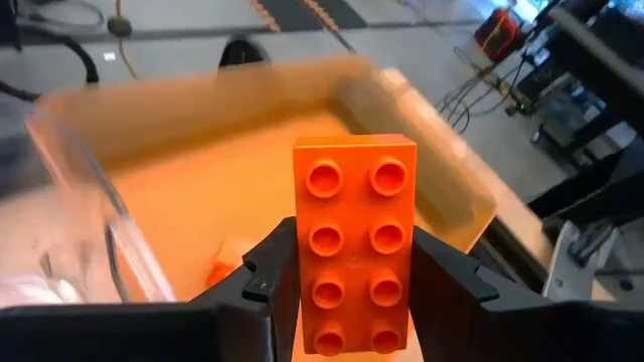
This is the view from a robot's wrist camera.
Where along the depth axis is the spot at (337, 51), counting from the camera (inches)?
About 81.7 inches.

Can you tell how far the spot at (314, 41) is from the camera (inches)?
About 79.7 inches.

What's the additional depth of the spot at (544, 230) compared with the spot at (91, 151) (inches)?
About 9.1 inches.

